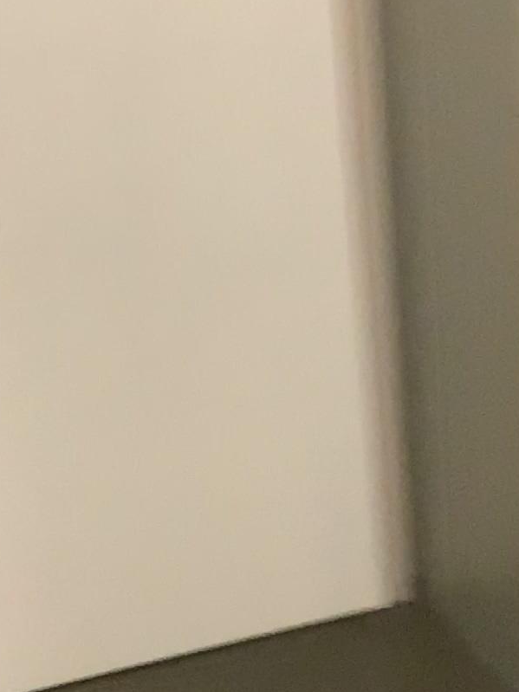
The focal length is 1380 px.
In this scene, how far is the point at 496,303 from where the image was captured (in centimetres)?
218

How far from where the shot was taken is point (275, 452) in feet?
8.81

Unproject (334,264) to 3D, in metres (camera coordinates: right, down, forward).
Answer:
(0.14, -0.15, 2.57)

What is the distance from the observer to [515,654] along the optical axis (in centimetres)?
245

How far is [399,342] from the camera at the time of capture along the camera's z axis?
258 cm

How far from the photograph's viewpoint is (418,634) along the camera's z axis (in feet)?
8.91

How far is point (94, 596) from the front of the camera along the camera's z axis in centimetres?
267

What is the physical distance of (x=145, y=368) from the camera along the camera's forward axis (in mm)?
2552

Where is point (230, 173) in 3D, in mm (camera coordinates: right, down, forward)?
(-52, -308, 2467)

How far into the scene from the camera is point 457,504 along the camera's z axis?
2.50 m

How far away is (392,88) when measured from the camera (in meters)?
2.45
